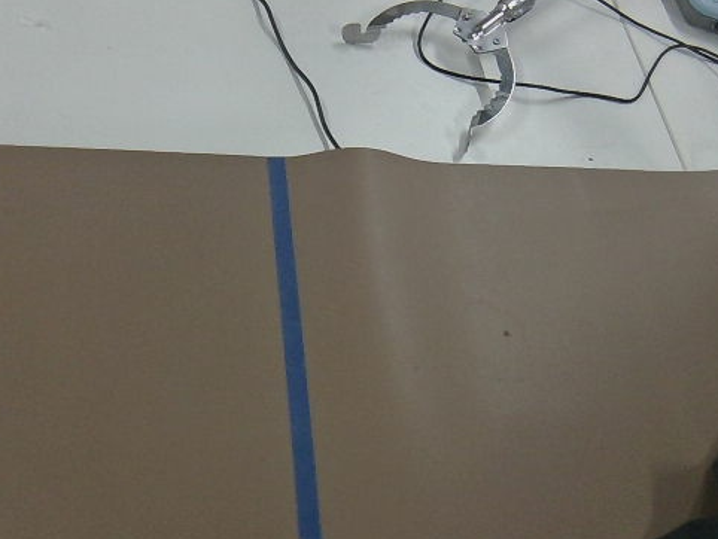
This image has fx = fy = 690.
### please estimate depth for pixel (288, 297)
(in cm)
I'd estimate 37.6 cm.

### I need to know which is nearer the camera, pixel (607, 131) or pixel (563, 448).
Pixel (563, 448) is nearer the lens.

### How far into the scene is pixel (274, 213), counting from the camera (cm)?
It's roughly 40.1 cm from the lens.

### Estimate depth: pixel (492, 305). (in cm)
Roughly 40.4 cm from the viewpoint.

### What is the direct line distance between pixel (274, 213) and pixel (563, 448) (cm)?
20.7 cm or so.

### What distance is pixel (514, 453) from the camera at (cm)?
Estimated at 36.1 cm.

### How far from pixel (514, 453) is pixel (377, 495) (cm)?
Around 7.9 cm, point to point.

